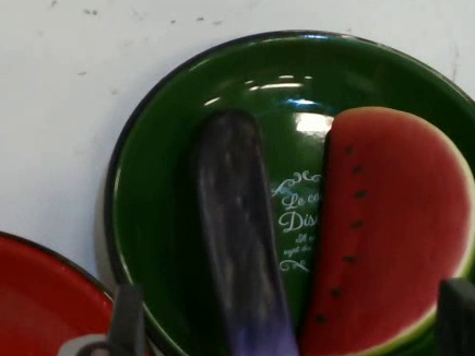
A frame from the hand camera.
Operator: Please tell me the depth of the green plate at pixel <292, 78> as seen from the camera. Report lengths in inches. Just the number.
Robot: 15.9
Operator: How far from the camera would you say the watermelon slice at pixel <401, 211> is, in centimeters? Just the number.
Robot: 33.1
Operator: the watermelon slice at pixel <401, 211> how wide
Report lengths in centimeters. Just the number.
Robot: 8.1
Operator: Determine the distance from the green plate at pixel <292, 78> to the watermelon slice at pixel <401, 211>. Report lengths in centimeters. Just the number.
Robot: 11.5
